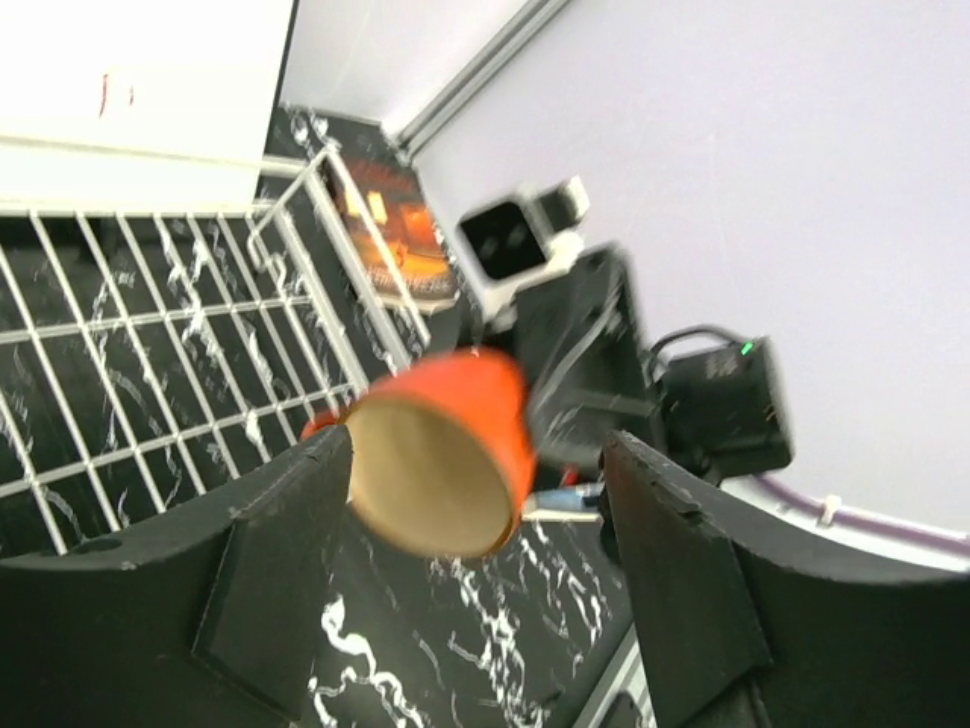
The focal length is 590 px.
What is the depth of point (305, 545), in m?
0.111
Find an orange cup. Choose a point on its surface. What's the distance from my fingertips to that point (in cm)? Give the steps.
Where the fingertips would meet: at (479, 446), depth ≈ 14.9 cm
Orange cup: at (443, 470), depth ≈ 18.5 cm
Ahead = object depth − fingertip depth = 18.5 − 14.9 = 3.6 cm
Right of the fingertips ≈ -1.2 cm
Down from the fingertips ≈ 1.2 cm
Straight-line distance = √(ahead² + right² + down²) = √(3.6² + (-1.2)² + 1.2²) = 4.0 cm
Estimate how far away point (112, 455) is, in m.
0.382
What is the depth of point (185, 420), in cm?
42.8
